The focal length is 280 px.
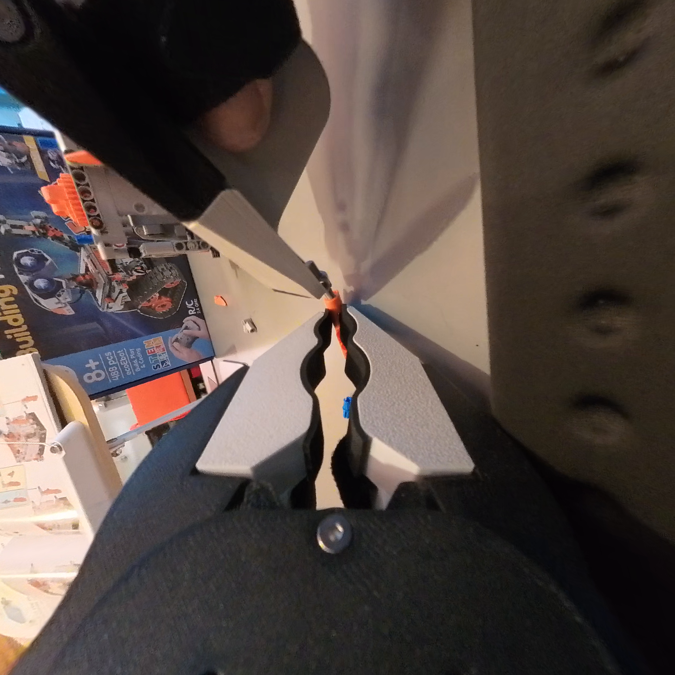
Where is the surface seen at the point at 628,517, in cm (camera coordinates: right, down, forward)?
(6.2, 3.8, 6.0)

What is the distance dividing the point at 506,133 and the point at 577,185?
1.9cm

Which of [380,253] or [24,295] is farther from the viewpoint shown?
[24,295]

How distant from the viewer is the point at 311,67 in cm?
7.6

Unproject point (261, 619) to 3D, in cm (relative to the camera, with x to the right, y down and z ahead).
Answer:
(-1.1, 4.0, 4.0)

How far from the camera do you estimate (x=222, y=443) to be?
0.226 feet

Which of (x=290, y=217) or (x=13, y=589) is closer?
(x=290, y=217)

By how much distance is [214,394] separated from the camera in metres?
0.082

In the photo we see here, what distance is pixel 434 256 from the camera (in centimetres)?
10.2

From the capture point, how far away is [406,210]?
10.6cm

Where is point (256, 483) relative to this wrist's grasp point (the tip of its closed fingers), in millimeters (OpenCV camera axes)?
(-17, 47, -91)

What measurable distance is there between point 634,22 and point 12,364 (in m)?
0.411

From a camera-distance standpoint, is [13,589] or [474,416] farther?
[13,589]

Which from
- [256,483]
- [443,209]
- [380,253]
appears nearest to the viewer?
[256,483]

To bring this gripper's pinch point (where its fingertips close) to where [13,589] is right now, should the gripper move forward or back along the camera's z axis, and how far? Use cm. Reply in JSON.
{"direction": "forward", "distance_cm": 15.4}

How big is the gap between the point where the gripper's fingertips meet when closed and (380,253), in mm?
40

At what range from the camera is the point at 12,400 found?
0.267 meters

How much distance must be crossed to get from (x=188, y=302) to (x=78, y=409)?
0.214 metres

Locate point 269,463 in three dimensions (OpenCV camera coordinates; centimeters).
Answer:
(-1.5, 2.9, 6.5)

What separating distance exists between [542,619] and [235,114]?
4.22 inches

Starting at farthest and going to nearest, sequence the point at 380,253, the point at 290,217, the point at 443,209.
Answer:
the point at 290,217
the point at 380,253
the point at 443,209

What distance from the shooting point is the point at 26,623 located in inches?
13.14

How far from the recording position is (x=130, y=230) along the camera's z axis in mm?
174

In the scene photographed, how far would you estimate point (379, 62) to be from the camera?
98mm

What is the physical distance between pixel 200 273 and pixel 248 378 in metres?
0.360

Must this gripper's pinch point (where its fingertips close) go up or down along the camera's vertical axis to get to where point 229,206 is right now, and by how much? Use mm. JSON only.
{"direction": "up", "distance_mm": 18}

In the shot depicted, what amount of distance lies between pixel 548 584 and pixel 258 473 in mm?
54
